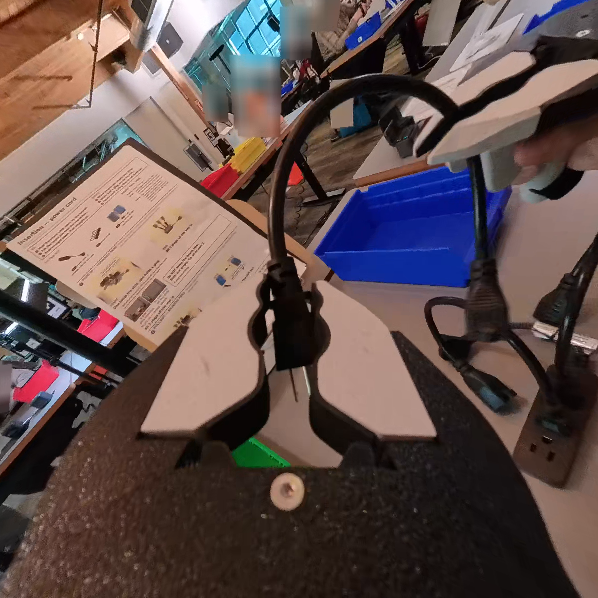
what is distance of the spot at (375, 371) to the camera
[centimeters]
Approx. 7.8 centimeters
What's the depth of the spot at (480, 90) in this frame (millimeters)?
Approx. 184 millimeters
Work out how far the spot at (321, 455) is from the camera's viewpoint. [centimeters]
Approx. 41.4 centimeters
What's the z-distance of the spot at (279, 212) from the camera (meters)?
Approx. 0.133 meters
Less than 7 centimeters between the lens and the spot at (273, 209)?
No
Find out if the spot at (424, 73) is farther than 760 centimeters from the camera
No
